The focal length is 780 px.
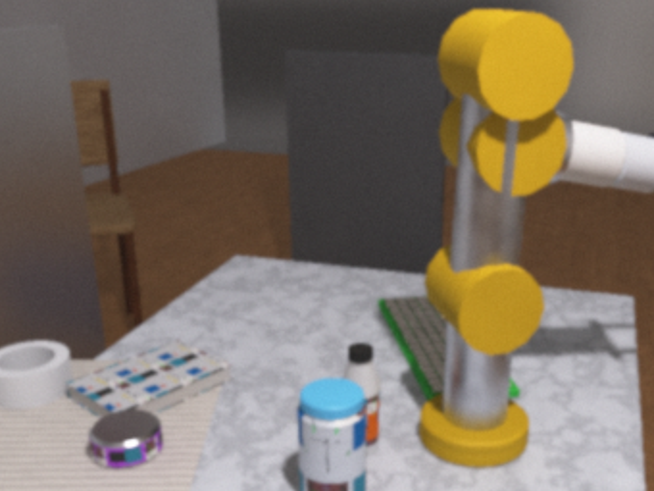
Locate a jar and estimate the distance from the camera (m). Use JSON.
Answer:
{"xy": [333, 443], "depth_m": 0.809}

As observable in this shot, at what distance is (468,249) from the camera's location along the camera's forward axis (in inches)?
34.05

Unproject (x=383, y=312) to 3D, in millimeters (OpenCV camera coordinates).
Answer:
(101, 117, 1340)

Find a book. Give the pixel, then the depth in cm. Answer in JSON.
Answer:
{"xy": [149, 380], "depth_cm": 109.4}

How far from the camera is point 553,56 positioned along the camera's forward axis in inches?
30.80

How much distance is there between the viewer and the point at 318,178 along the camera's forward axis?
2.760 metres

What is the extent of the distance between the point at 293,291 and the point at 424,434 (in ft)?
1.841

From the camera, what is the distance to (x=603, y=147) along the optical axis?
2.847ft

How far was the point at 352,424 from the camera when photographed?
80.9 cm

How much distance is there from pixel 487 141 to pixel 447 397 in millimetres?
322

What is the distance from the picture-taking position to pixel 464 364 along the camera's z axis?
907mm

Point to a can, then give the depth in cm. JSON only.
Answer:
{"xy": [125, 438], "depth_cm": 93.3}

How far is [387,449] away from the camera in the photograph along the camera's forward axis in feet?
3.140

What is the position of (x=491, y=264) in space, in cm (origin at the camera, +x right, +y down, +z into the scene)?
(18.4, 2.2, 86.1)

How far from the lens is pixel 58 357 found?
1.113 meters

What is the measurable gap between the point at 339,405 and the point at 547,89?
1.266ft

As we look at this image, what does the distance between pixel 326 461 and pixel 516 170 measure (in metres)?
0.369
